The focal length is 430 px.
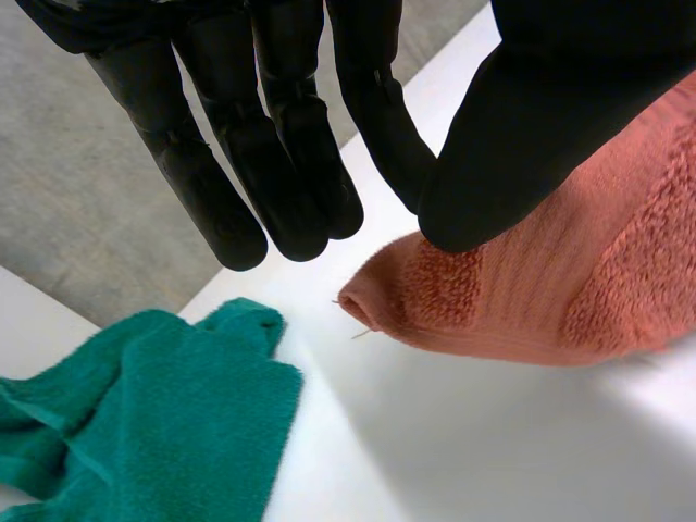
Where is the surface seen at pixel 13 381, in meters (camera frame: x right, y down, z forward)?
(-0.259, 0.090, 0.327)

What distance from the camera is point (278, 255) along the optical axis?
0.45 metres

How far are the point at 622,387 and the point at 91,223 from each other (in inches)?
22.05

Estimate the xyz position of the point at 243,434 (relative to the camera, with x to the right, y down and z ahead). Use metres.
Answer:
(-0.060, 0.097, 0.243)

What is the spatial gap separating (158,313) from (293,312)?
0.12 meters

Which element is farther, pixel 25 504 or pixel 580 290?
pixel 25 504

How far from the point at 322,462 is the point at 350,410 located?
0.098 ft

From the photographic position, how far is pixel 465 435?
7.24 inches

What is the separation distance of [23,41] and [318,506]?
0.53 metres

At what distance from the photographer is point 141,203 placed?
0.53 m

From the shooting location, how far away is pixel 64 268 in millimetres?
525

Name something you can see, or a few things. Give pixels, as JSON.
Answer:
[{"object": "towel", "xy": [544, 295]}]

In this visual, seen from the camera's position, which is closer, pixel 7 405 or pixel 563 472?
pixel 563 472

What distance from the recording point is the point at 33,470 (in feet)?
1.01

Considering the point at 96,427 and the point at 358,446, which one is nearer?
the point at 358,446

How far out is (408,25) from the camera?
0.58 m

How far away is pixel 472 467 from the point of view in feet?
0.57

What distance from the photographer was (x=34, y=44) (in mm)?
445
